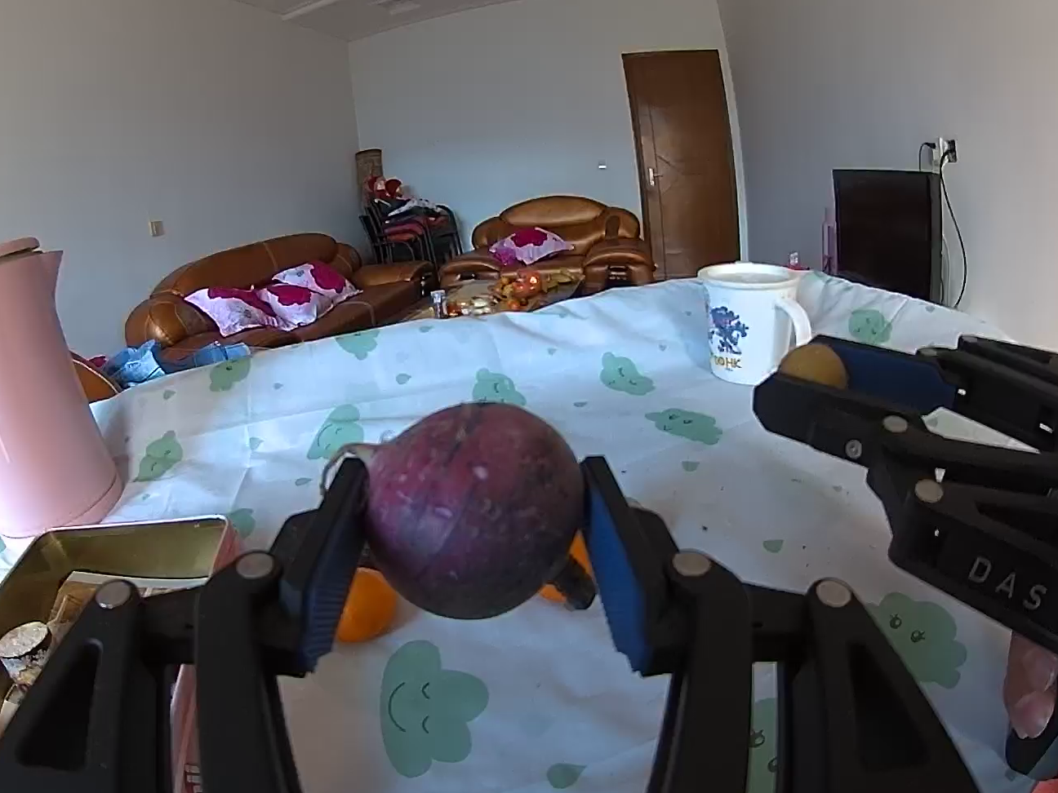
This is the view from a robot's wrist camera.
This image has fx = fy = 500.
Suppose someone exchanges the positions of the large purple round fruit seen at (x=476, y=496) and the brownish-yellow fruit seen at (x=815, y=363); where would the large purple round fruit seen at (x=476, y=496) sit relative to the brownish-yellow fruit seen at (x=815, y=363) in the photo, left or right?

Right

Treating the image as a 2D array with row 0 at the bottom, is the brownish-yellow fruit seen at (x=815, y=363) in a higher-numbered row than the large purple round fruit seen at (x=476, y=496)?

Yes

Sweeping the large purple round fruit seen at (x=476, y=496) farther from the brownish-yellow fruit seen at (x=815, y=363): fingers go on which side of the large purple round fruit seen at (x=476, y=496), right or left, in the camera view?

Right

